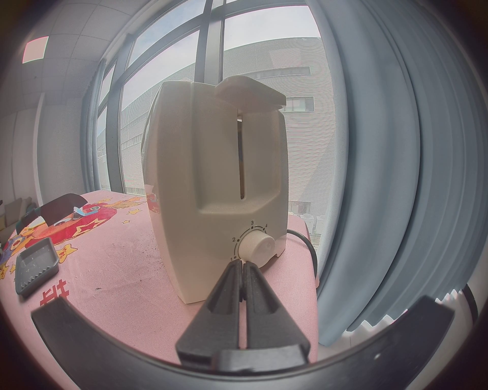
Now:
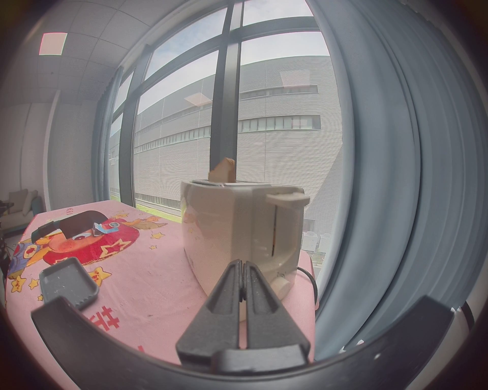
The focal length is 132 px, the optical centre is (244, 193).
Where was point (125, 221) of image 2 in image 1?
[106, 204]
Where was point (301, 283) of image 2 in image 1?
[295, 251]
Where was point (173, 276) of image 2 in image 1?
[136, 247]
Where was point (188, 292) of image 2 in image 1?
[146, 263]
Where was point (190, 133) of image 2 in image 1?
hidden
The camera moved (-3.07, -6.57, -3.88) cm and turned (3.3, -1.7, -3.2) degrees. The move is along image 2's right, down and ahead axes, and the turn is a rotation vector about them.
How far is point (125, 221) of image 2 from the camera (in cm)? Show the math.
Match in image 1: (106, 204)
Lens distortion: too large to triangulate
Estimated depth ≈ 38.6 cm
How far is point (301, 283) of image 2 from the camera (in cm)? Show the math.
Match in image 1: (295, 251)
Lens distortion: too large to triangulate
Estimated depth ≈ 18.4 cm
